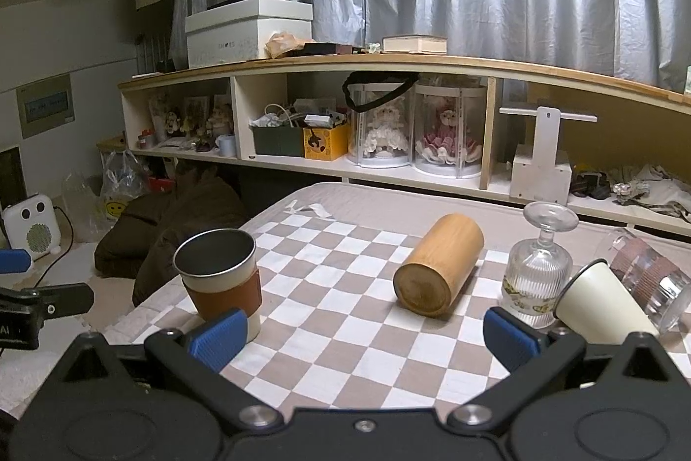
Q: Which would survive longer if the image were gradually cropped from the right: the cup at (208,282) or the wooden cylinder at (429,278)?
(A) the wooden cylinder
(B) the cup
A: B
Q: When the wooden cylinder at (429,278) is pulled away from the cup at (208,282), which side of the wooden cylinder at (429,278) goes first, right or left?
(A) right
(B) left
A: A
